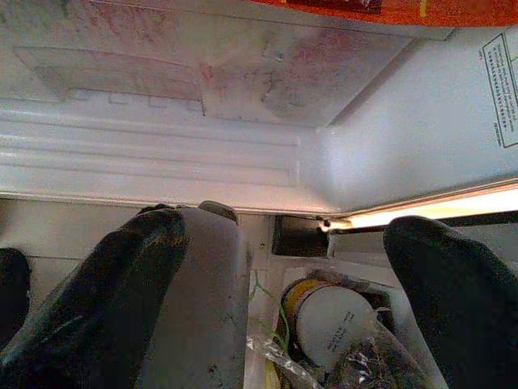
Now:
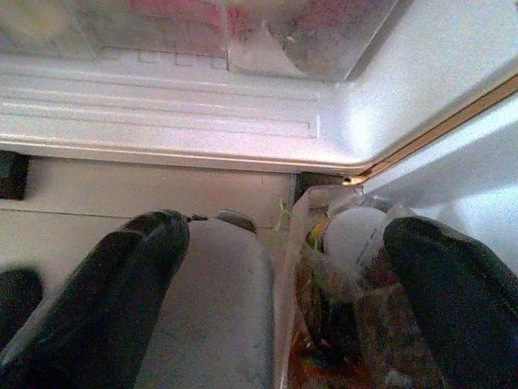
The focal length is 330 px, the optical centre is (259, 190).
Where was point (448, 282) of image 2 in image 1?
on the gripper
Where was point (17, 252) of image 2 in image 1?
out of view
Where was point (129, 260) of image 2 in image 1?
on the gripper
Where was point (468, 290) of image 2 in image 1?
on the gripper
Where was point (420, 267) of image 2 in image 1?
on the gripper
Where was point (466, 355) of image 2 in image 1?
on the gripper
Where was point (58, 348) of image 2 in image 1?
on the gripper
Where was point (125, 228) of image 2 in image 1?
on the gripper
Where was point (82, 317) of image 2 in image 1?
on the gripper
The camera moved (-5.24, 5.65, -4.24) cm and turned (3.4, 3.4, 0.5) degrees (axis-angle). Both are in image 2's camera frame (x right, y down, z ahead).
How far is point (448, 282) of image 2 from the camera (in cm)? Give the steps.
In image 1: it moves with the camera, so can't triangulate
Estimated depth: about 7.4 cm
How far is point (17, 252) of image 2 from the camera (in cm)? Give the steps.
In image 1: out of view, so can't triangulate
Estimated depth: about 49.7 cm
